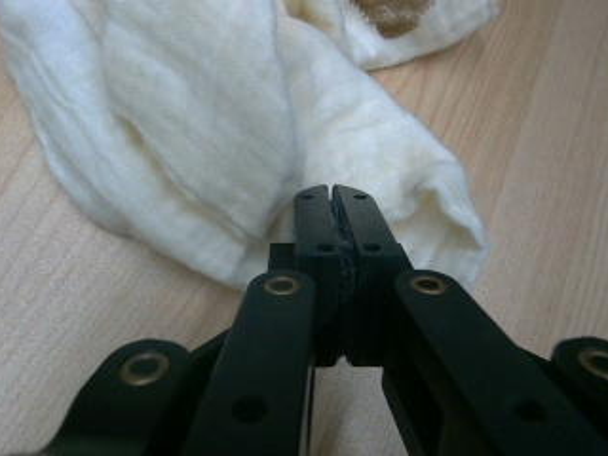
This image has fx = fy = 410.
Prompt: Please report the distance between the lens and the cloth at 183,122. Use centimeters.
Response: 7.9

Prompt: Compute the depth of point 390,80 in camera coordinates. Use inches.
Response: 5.3

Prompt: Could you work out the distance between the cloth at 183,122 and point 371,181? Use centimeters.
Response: 4.3

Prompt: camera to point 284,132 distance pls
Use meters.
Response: 0.077

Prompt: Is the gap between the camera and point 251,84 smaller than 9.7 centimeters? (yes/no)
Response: Yes.

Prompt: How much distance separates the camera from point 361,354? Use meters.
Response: 0.079

